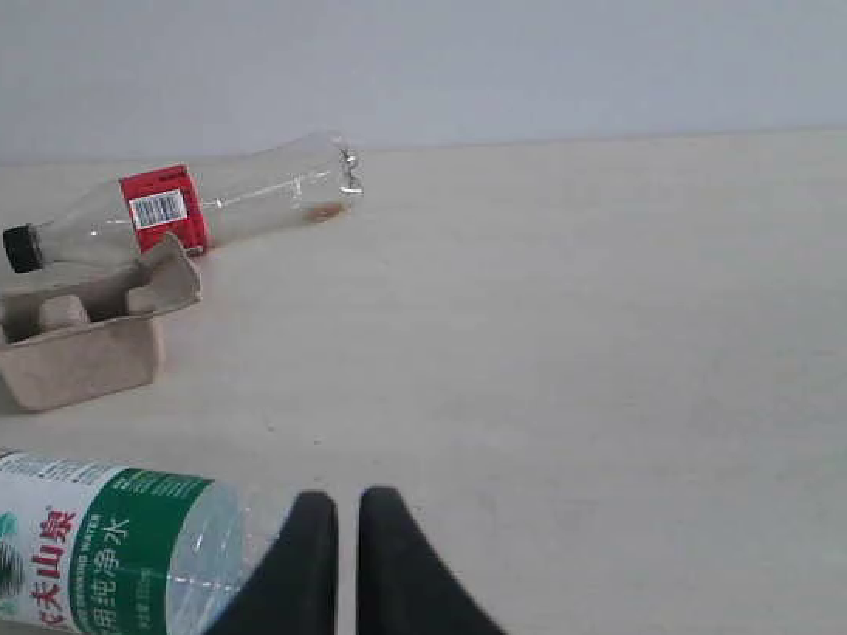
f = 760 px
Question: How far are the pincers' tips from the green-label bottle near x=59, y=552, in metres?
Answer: 0.187

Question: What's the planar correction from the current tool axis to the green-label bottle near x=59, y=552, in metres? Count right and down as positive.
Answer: -0.100, 0.093

